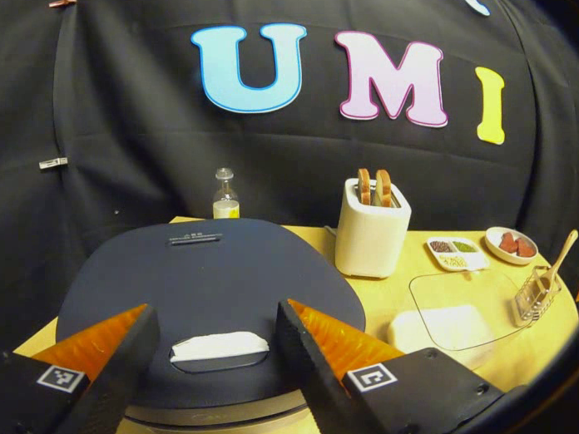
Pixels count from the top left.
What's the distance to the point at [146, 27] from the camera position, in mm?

542

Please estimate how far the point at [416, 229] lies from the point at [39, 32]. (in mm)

1490

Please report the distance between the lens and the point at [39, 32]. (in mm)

350

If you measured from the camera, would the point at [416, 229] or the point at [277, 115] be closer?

point at [277, 115]

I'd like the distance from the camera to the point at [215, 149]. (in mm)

707

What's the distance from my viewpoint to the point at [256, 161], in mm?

729

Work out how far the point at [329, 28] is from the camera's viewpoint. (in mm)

589

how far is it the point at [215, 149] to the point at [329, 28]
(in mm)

551

